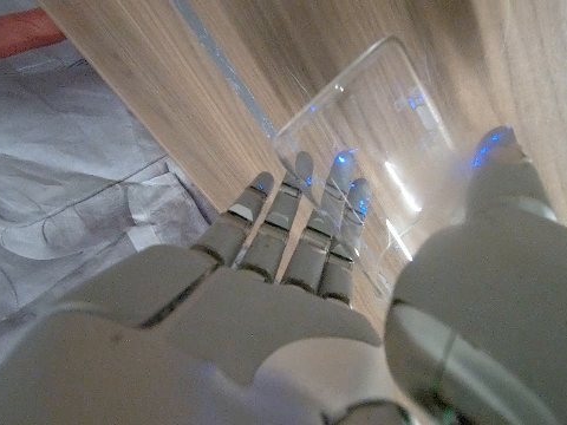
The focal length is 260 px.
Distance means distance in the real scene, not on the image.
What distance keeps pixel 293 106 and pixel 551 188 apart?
203 mm

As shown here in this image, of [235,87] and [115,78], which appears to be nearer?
[235,87]

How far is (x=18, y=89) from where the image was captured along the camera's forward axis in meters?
0.386

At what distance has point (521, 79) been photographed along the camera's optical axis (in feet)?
0.435

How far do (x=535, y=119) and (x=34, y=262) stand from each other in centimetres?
52.9

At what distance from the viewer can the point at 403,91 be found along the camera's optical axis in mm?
157

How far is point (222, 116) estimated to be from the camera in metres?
0.316

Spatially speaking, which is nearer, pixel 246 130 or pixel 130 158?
pixel 246 130

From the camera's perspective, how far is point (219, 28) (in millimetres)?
241

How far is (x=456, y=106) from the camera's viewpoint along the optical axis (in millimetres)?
159

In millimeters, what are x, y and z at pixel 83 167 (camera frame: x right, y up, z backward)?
(-277, 58, -411)

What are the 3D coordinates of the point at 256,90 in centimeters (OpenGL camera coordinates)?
(-2.3, 10.7, -25.9)

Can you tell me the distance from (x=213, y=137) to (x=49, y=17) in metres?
0.280

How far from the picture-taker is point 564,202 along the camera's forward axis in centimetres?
15.3

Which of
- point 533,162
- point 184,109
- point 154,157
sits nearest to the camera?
point 533,162

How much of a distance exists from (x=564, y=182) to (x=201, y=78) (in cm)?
32.4

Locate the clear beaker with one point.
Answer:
(372, 149)

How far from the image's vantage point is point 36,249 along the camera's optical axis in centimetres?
37.3
